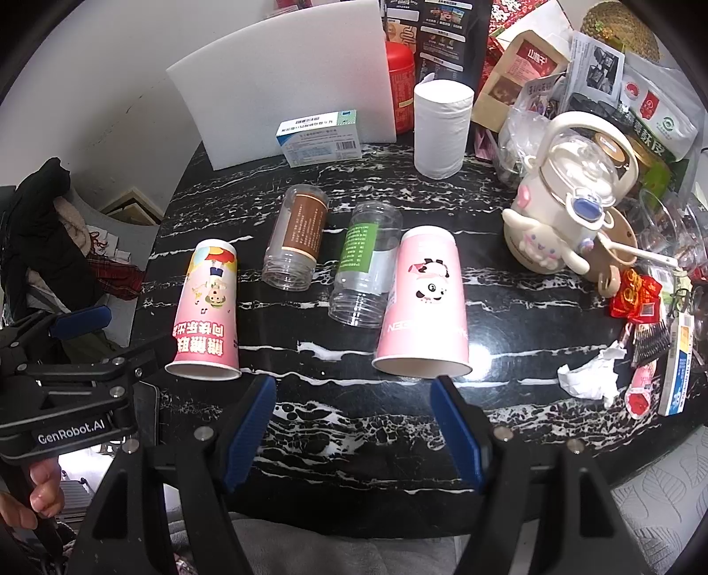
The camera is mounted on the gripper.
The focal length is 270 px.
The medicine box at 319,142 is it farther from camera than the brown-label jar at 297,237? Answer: yes
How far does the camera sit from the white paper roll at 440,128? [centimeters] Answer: 26.1 centimeters
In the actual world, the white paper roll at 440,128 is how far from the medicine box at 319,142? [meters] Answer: 0.179 meters
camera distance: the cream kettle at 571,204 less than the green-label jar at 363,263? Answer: yes
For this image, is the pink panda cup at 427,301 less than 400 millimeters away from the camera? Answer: yes
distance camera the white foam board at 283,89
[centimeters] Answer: 29.9 centimeters
